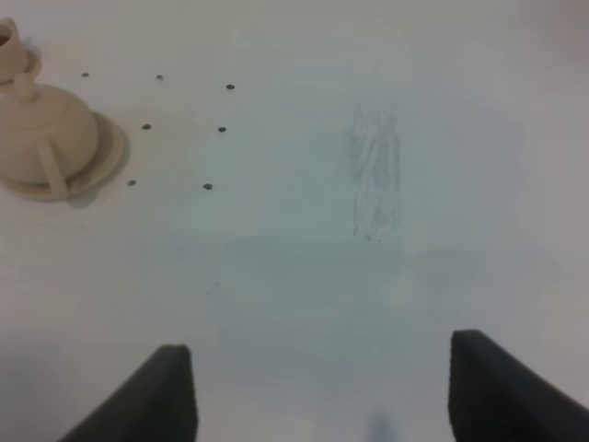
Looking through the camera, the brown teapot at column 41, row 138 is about 43.1cm away.
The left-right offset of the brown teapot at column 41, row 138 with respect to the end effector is 19.6cm left.
